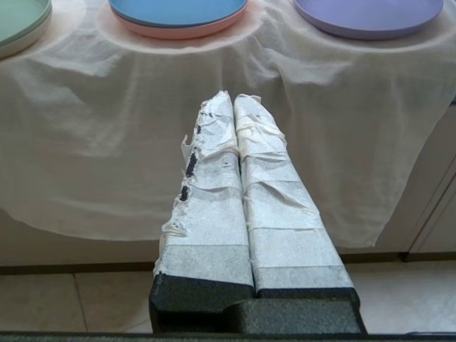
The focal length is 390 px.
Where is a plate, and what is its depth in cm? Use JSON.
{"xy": [367, 0], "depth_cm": 55.4}
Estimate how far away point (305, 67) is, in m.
0.48
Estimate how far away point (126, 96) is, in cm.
46.8
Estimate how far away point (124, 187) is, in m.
0.47
